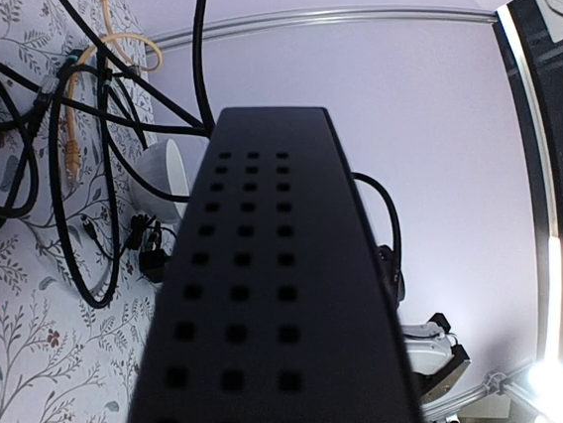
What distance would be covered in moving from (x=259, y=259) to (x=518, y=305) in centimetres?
104.5

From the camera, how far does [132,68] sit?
498mm

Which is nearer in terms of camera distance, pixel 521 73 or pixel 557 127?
pixel 521 73

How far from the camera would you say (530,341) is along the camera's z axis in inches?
31.21

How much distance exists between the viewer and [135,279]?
1.219 ft

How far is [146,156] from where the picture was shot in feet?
1.311

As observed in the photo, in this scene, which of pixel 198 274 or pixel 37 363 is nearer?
pixel 198 274

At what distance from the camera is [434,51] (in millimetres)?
734

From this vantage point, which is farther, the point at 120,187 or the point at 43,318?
the point at 120,187

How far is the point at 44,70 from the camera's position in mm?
222

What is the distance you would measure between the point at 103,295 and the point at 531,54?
2.527 metres

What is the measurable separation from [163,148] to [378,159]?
1.609 ft

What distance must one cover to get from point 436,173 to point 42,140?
2.524 feet

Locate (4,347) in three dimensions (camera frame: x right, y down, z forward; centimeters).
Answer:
(-15.4, 7.6, 13.4)

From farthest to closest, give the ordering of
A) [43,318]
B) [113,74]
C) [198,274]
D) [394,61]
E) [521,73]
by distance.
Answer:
[521,73]
[394,61]
[113,74]
[43,318]
[198,274]

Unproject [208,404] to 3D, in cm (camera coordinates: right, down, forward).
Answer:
(-0.7, 2.0, 3.0)

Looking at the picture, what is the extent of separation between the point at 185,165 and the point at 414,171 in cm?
51.0

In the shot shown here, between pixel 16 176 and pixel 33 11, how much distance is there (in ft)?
0.503

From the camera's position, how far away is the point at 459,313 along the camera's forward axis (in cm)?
76.2

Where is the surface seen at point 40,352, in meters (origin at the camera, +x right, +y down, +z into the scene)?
(-0.154, 0.090, 0.165)

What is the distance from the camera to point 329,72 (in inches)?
27.99

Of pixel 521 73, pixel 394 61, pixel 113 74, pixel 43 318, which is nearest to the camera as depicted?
pixel 43 318

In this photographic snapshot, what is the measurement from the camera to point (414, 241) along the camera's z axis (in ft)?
2.439
